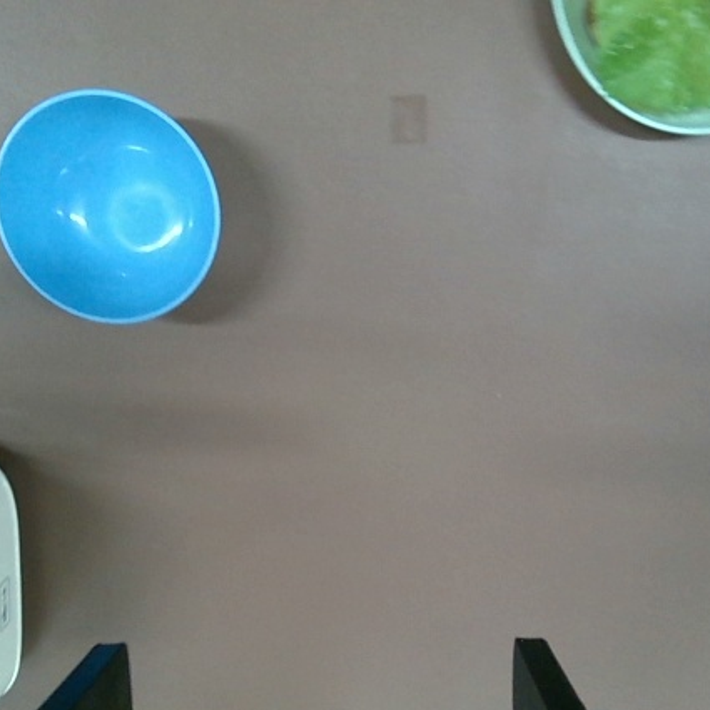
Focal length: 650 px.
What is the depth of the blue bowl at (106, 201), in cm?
41.0
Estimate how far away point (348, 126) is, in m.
0.43
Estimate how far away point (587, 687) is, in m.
0.56
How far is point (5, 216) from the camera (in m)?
0.39
